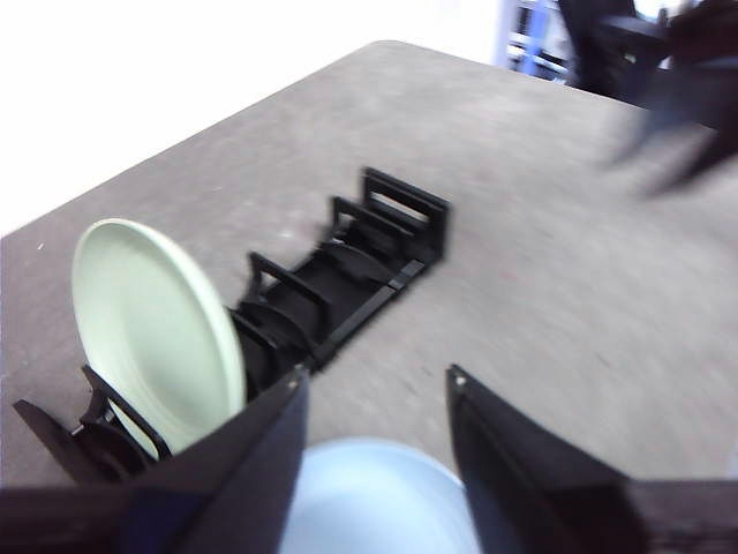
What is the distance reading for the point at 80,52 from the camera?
62.6 centimetres

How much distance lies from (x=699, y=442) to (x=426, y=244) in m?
0.305

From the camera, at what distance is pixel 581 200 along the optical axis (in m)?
0.659

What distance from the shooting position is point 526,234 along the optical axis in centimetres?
61.8

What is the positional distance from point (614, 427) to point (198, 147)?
65.4 centimetres

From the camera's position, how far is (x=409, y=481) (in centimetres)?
40.6

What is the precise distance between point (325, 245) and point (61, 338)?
0.928ft

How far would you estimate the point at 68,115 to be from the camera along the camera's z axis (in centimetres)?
64.6

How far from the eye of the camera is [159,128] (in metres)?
0.756

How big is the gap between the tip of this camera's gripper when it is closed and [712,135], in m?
0.313

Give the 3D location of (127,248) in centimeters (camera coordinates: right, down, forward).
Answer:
(-18.9, -2.2, 39.8)

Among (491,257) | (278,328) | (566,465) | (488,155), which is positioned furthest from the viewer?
(488,155)

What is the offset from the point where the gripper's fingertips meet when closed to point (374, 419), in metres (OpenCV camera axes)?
(-0.003, 0.096, 0.322)

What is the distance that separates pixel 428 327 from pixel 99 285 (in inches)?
11.67

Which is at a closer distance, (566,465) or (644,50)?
(566,465)

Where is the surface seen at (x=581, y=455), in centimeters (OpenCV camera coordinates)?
(3.4, 2.9, 8.7)

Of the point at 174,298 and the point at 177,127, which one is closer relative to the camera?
the point at 174,298

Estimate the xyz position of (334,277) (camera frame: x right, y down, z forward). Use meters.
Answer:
(-0.046, 0.000, 0.567)

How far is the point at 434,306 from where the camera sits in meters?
0.542

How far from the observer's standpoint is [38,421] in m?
0.385

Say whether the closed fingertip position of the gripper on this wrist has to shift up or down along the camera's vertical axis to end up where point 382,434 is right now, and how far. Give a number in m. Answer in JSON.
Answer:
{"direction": "down", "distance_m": 0.106}

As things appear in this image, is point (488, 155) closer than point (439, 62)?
Yes

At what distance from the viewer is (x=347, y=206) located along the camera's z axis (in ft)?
1.808

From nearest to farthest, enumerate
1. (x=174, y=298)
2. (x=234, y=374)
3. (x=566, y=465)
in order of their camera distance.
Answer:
(x=566, y=465) < (x=234, y=374) < (x=174, y=298)

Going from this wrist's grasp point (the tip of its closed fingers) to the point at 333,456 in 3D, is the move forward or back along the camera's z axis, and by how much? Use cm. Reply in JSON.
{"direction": "forward", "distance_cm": 28.0}

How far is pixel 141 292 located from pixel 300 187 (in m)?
0.326

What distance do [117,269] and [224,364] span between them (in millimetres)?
145
